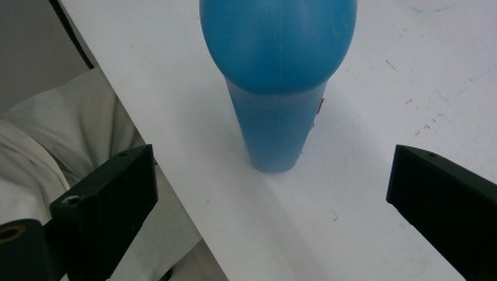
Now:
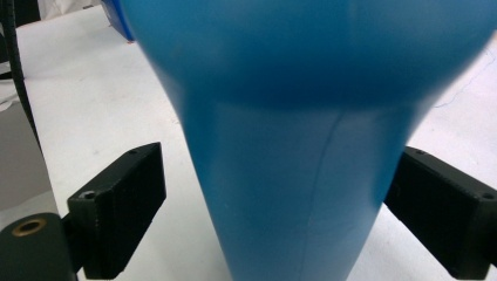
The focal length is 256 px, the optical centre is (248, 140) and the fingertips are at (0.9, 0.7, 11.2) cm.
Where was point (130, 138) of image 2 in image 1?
[159, 33]
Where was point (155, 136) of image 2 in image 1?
[179, 31]
